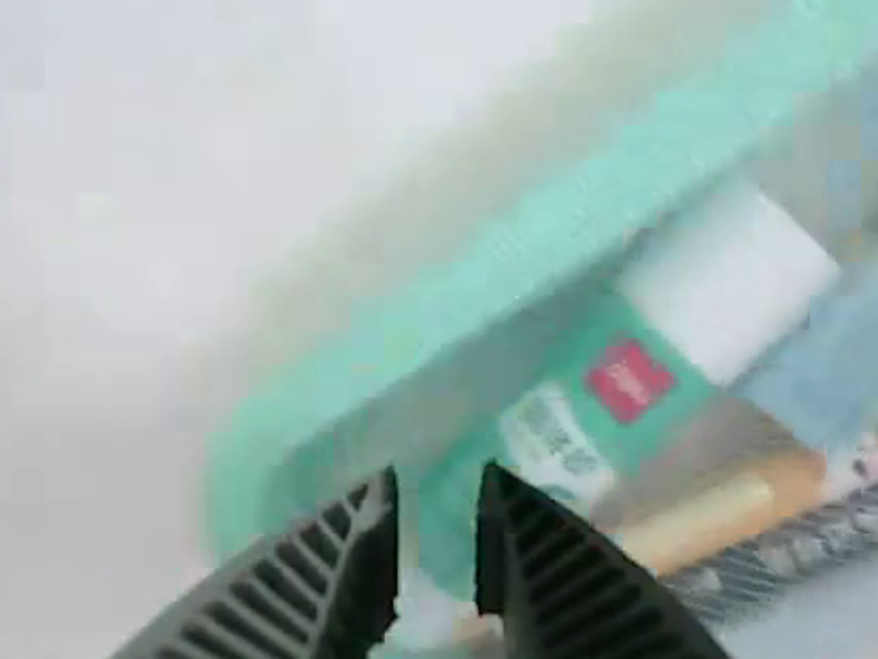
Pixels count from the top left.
Q1. open gripper how much for the white cap seen at x=723, y=281, in cm? No need to be exact. Number only.
A1. 2

Q2. At what distance from the camera does the white cap seen at x=723, y=281 appear, in cm? No need to be exact. Number only.
A2. 13

